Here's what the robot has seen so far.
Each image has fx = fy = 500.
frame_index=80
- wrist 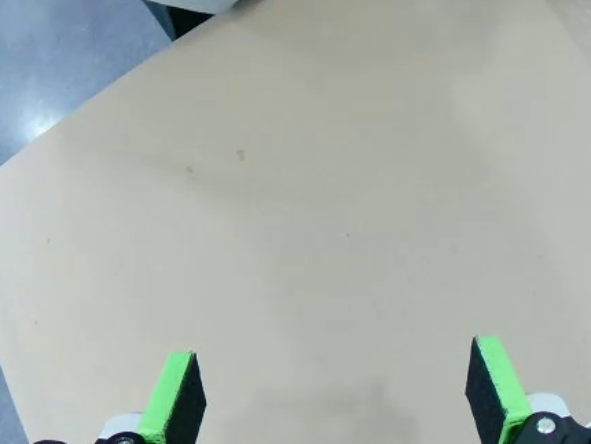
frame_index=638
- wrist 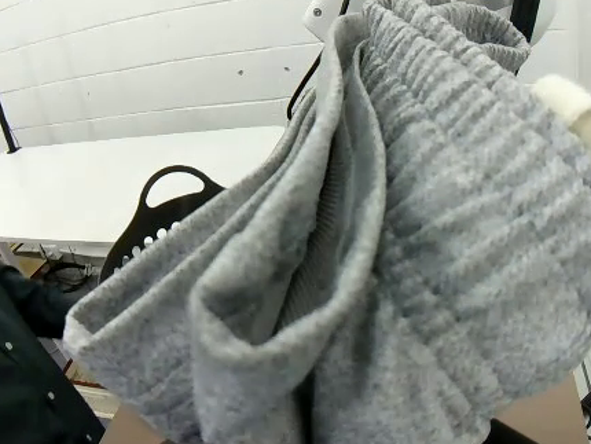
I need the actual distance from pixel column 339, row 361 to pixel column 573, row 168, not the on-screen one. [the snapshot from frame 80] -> I get 28.4 centimeters.
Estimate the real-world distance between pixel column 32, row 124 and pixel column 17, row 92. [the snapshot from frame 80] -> Estimated: 21.4 centimeters.
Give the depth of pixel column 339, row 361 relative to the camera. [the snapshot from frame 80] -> It's 42.3 centimeters away.
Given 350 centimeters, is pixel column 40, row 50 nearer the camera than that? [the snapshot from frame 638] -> Yes
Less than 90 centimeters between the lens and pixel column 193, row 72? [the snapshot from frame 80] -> Yes
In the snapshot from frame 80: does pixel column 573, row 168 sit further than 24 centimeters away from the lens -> Yes
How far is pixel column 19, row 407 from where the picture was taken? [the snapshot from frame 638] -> I'd estimate 49.3 centimeters.
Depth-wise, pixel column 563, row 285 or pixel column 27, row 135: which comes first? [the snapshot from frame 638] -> Pixel column 563, row 285 is in front.
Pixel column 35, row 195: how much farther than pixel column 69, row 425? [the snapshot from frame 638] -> Estimated 65.8 centimeters.
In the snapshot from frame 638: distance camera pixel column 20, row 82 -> That's 182.7 centimeters.
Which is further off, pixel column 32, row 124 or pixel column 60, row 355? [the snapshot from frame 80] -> Pixel column 32, row 124 sits farther back.
